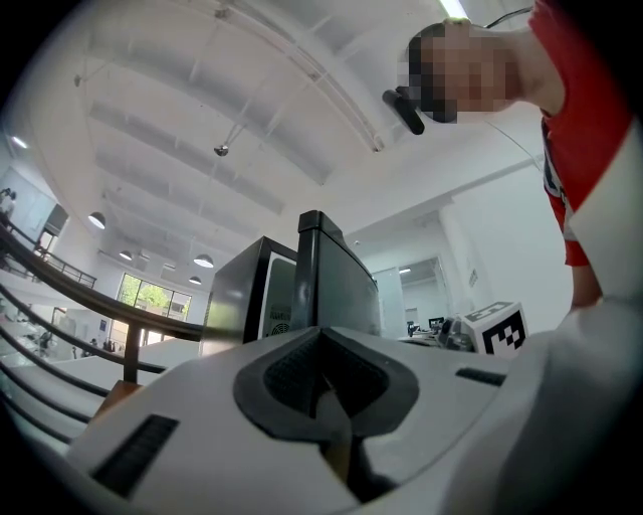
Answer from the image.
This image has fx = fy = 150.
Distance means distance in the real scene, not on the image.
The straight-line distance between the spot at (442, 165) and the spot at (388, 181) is 0.7 m.
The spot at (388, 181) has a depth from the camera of 1.7 m.
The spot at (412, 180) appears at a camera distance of 1.5 m.
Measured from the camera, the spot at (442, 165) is 1.2 m away.
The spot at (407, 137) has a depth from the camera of 1.7 m.
